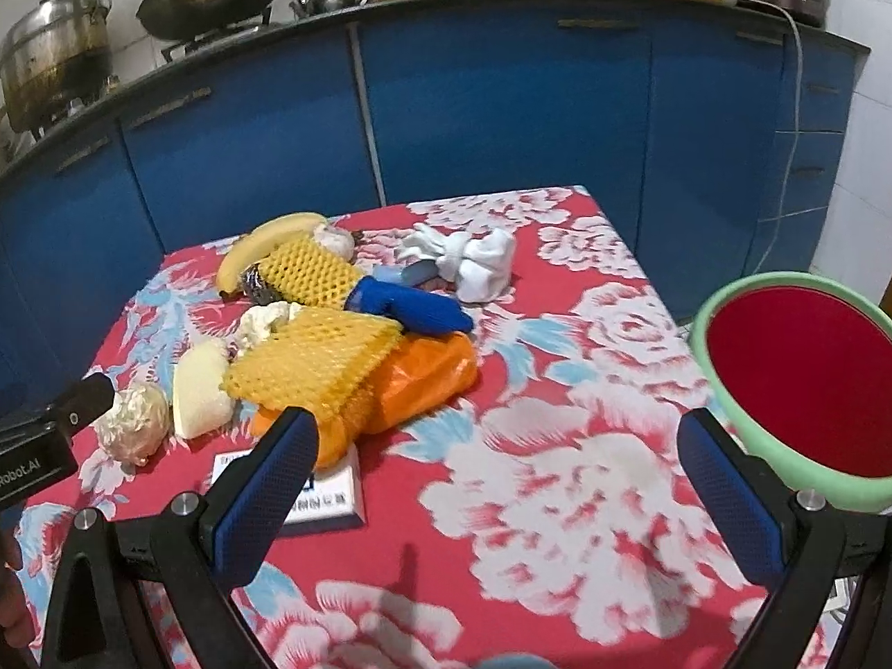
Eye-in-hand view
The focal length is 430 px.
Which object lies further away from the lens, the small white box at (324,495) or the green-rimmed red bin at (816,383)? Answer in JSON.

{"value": "green-rimmed red bin"}

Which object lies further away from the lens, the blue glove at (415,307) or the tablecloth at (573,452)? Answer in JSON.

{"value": "blue glove"}

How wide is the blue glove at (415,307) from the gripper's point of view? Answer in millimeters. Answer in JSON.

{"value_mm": 27}

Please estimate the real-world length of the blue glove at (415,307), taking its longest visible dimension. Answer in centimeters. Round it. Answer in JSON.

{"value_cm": 9}

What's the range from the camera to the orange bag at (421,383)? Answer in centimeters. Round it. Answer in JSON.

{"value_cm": 23}

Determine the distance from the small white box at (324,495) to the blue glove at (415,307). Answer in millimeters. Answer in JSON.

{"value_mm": 126}

